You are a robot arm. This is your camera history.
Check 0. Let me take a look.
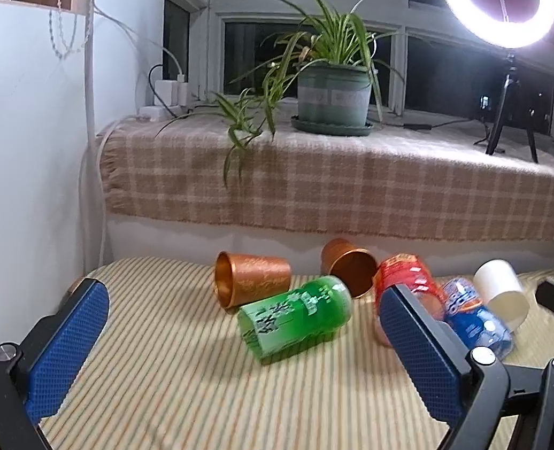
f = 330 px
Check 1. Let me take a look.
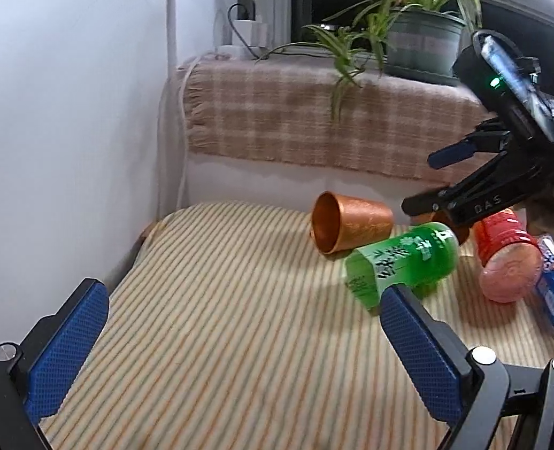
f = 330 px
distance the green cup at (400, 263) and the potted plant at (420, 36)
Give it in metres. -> 0.365
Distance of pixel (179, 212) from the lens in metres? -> 0.456
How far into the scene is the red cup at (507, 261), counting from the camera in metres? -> 0.285
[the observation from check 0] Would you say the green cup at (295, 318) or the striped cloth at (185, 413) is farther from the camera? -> green cup
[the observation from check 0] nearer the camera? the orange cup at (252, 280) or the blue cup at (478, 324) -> blue cup
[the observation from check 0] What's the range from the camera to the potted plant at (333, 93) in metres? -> 0.498
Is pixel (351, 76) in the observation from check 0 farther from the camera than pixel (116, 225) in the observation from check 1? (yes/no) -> Yes
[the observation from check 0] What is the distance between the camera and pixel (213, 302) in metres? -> 0.416
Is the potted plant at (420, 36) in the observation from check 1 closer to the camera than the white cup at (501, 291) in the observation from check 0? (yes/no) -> No
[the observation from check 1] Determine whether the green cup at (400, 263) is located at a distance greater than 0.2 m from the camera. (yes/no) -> Yes
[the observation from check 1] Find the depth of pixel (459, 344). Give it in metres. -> 0.079
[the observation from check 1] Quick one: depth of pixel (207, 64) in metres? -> 0.427
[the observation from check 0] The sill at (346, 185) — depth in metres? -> 0.459
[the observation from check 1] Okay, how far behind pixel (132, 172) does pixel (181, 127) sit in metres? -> 0.066
